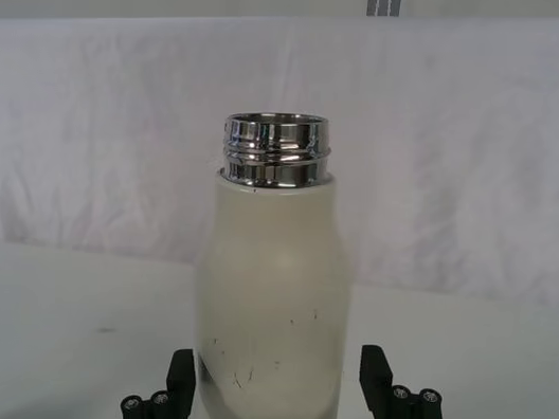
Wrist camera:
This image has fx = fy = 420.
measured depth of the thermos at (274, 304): 14.4 cm.
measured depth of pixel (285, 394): 15.6 cm.
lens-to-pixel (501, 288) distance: 54.6 cm.
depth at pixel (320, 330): 15.4 cm.
